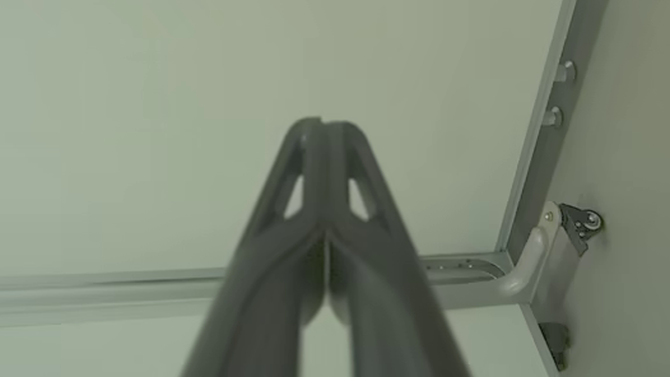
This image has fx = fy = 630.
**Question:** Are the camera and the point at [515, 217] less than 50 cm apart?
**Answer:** No.

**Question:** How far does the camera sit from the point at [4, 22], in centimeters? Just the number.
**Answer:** 78.0

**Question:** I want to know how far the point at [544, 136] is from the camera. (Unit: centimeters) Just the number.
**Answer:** 111.4

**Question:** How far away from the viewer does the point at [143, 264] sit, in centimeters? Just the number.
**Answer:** 111.8

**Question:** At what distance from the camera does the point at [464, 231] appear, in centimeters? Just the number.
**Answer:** 115.9

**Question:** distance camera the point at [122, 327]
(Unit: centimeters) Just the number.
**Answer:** 102.4

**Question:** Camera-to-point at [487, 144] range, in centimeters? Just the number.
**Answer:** 102.8

